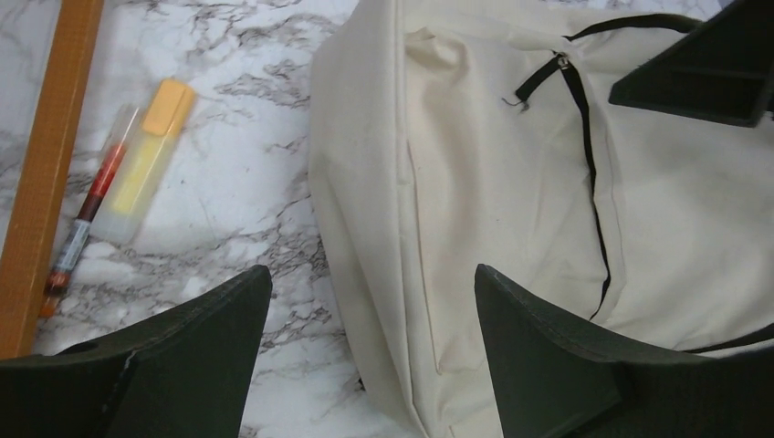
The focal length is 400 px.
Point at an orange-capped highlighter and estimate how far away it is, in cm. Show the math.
Location: (121, 212)
Endpoints: (108, 240), (184, 83)
Span in pixels = √((184 - 108)² + (240 - 83)²) = 174 px
True span ≈ 11.6 cm
Distance = focal length · true span / span in pixels = 400 · 11.6 / 174 = 26.7 cm
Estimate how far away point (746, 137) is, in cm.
32.2
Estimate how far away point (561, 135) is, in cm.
31.0
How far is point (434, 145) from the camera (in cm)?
25.7
